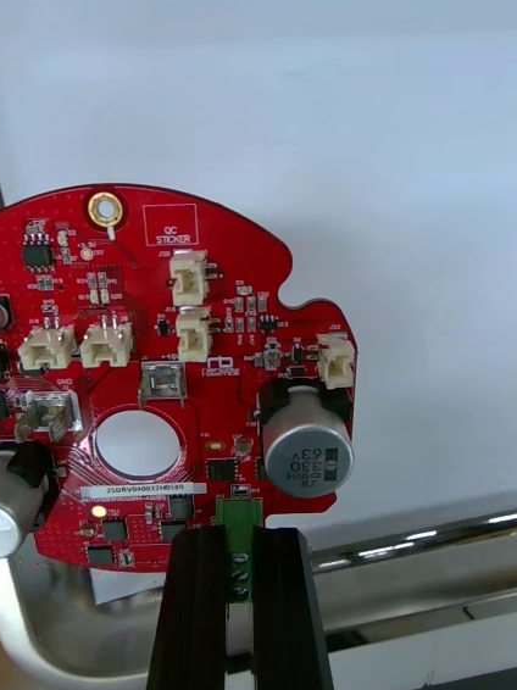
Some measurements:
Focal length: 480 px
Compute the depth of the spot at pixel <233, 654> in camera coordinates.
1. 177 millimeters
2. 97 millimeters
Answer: 1. 177 millimeters
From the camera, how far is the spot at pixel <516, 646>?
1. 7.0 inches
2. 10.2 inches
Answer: 2. 10.2 inches
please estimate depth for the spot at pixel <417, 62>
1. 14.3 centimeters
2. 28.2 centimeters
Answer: 1. 14.3 centimeters
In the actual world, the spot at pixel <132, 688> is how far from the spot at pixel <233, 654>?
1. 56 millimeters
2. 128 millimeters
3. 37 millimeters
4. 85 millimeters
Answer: 3. 37 millimeters
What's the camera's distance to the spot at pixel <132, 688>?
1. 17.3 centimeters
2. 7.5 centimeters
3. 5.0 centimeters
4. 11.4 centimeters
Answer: 1. 17.3 centimeters
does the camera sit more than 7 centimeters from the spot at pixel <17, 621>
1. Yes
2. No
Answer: 1. Yes
